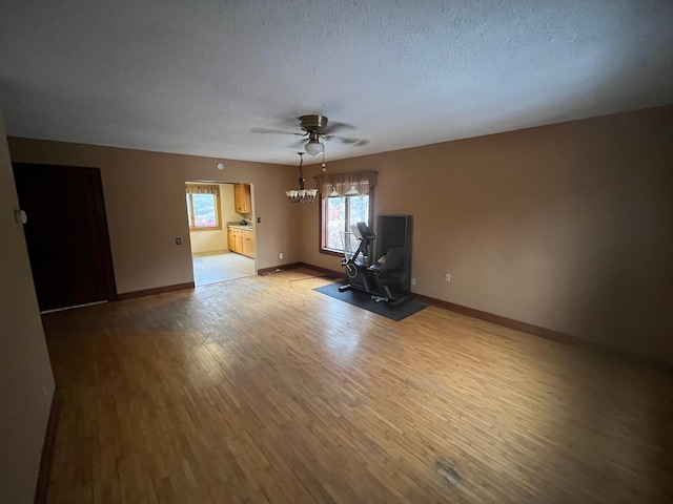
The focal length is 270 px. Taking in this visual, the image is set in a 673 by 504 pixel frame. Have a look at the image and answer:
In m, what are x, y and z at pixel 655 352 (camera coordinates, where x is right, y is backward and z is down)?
(3.01, -2.50, 0.95)

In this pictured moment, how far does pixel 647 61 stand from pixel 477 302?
272cm

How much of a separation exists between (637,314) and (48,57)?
4.95 m

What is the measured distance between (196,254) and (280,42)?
760 centimetres

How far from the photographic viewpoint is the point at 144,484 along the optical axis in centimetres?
147

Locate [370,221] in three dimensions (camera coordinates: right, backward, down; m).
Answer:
(0.61, -4.70, -0.55)

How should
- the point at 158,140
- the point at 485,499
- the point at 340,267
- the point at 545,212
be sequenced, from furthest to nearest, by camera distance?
the point at 340,267 > the point at 158,140 > the point at 545,212 > the point at 485,499

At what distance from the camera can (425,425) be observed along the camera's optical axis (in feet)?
6.11

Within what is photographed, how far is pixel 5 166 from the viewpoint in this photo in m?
1.79

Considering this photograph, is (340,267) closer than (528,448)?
No

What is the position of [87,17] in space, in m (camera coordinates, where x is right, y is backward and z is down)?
(-1.11, -1.18, -1.05)

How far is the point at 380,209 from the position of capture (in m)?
4.55

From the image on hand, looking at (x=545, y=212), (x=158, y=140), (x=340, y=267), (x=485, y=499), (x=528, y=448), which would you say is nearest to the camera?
(x=485, y=499)

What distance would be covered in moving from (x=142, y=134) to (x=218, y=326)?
2515 mm

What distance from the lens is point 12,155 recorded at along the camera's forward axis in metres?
3.32

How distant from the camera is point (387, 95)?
81.2 inches

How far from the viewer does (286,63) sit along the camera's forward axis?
1589 mm

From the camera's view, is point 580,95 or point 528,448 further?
point 580,95

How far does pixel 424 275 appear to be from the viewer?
4129mm

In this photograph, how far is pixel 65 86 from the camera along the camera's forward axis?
74.0 inches

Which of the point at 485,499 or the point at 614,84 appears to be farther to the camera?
the point at 614,84

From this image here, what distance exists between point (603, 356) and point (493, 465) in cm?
214

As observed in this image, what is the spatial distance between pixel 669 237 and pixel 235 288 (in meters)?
5.50
